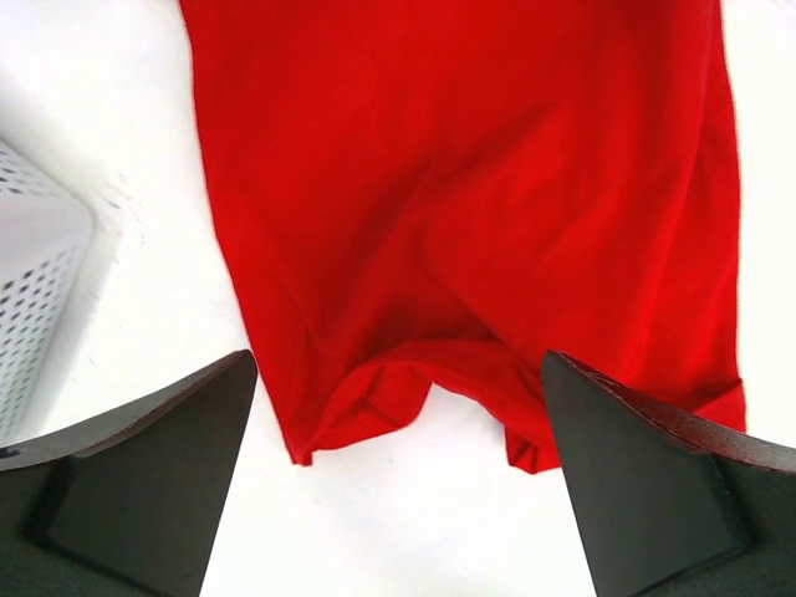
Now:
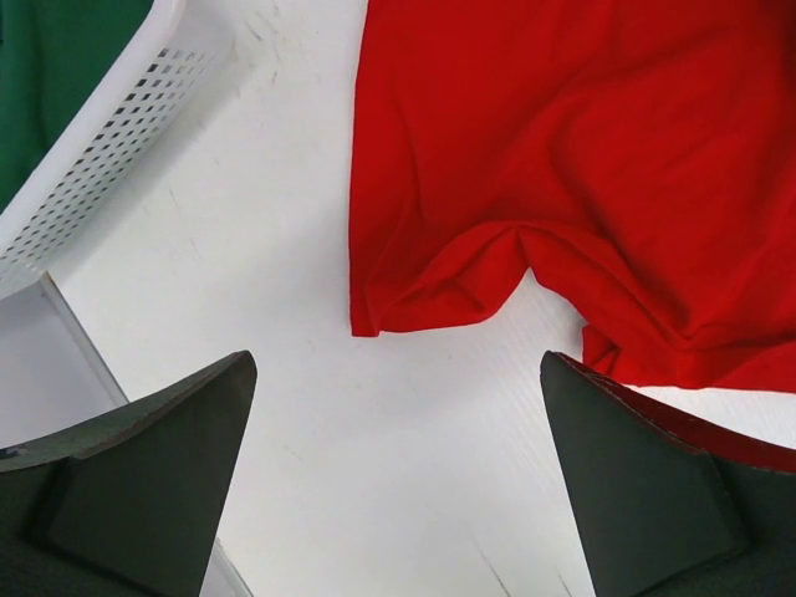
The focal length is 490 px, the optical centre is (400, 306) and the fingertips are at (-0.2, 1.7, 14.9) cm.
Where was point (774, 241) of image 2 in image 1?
[655, 315]
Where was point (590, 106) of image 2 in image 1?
[439, 214]
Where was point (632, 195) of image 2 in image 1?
[505, 296]
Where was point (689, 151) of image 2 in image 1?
[548, 239]
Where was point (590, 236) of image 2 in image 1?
[479, 341]
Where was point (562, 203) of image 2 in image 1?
[444, 311]
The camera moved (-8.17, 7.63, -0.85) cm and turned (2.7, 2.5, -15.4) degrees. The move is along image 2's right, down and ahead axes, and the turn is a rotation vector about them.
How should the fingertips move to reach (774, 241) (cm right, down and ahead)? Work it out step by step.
Match in image 1: (655, 315)
Lens distortion: small
With the camera's turn undone = (655, 315) rotated by (-2.7, -2.5, 15.4) degrees = (616, 401)
Disparity in y = 401 - 241 = 160 px
Pixels from centre = 401 - 306 = 95 px
Depth = (focal length · move down - pixels from centre · move ahead) / disparity = (490 · 7.63 - 95 · (-0.85)) / 160 = (3738.7 - (-80.75)) / 160 = 3819.45 / 160 = 23.9 cm
Right of the camera ≈ 18.5 cm
Down from the camera ≈ -3.2 cm
From the fingertips = (right, down, depth) - fingertips = (18.5, -3.2, 23.9) - (-0.2, 1.7, 14.9) = (18.7, -4.9, 9.0) cm
Between the fingers? no
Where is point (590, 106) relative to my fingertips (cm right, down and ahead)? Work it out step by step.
Match in image 1: (439, 214)
Lens distortion: small
With the camera's turn undone = (439, 214) rotated by (-2.7, -2.5, 15.4) degrees = (437, 248)
Disparity in x = 437 - 590 = -153 px
Pixels from centre = 437 - 400 = 37 px
Depth = (focal length · move right - pixels from centre · move ahead) / disparity = (490 · (-8.17) - 37 · (-0.85)) / (-153) = (-4003.3 - (-31.45)) / (-153) = -3971.85 / (-153) = 26.0 cm
Right of the camera = (x - centre x) · depth / focal length = (590 - 400) · 26.0 / 490 = 10.1 cm
Down from the camera = (y - centre y) · depth / focal length = (106 - 306) · 26.0 / 490 = -10.6 cm
From the fingertips = (right, down, depth) - fingertips = (10.1, -10.6, 26.0) - (-0.2, 1.7, 14.9) = (10.3, -12.3, 11.1) cm
Between the fingers? no
